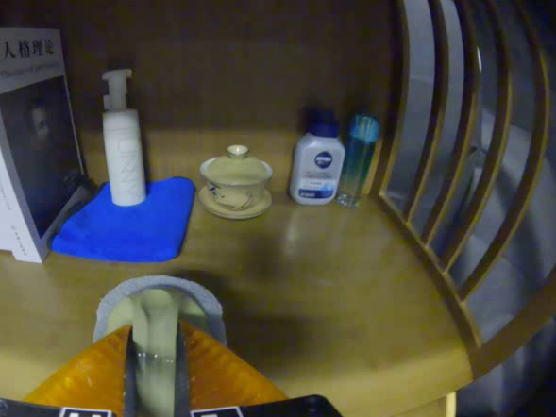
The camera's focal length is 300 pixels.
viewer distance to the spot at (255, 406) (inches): 2.7
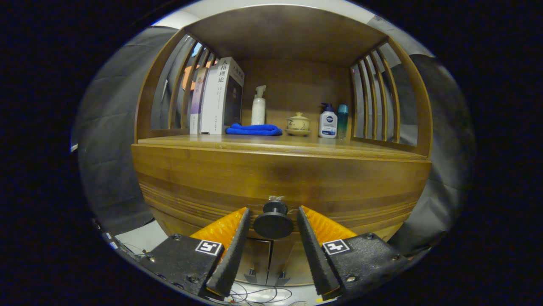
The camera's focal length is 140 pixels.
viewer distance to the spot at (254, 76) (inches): 17.4
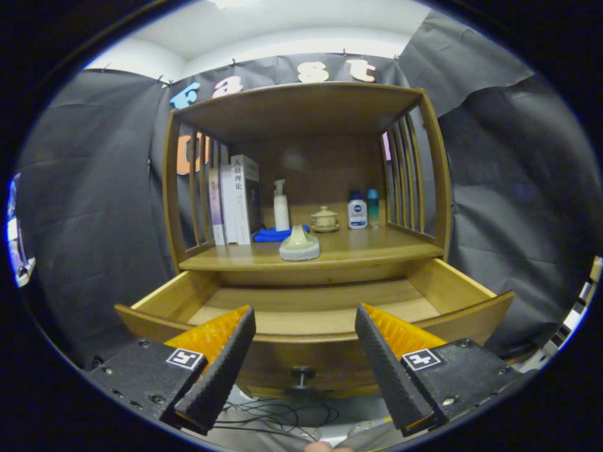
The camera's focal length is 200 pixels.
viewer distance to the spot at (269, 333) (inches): 11.8
